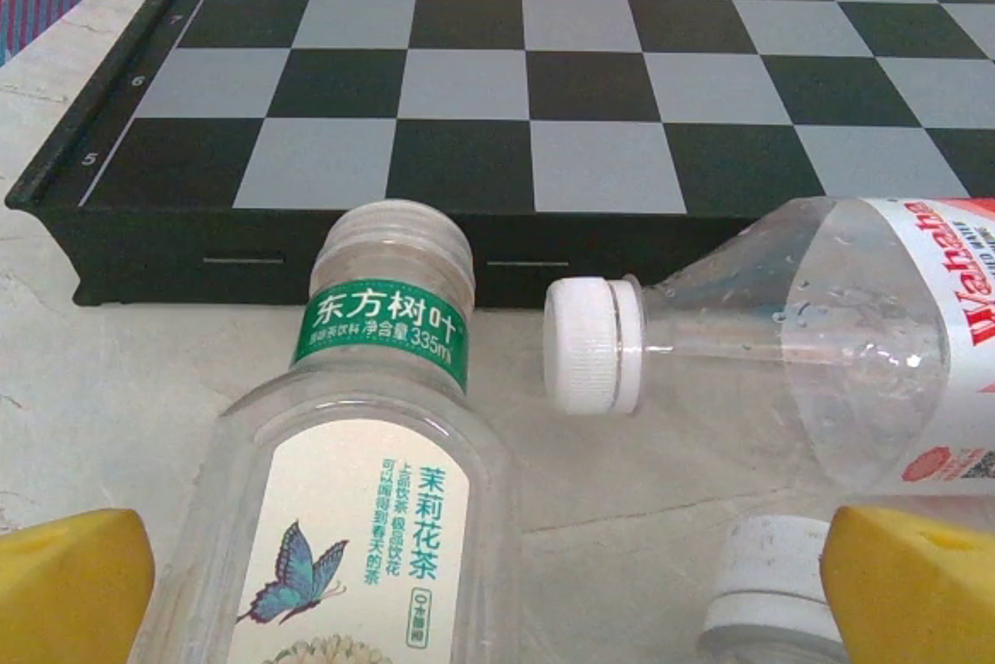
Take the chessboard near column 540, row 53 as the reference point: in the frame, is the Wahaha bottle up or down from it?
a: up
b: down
b

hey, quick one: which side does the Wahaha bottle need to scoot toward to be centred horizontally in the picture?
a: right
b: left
b

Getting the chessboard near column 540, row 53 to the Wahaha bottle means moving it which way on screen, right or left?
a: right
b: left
a

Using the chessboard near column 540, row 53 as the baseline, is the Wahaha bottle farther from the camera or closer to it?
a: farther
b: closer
b

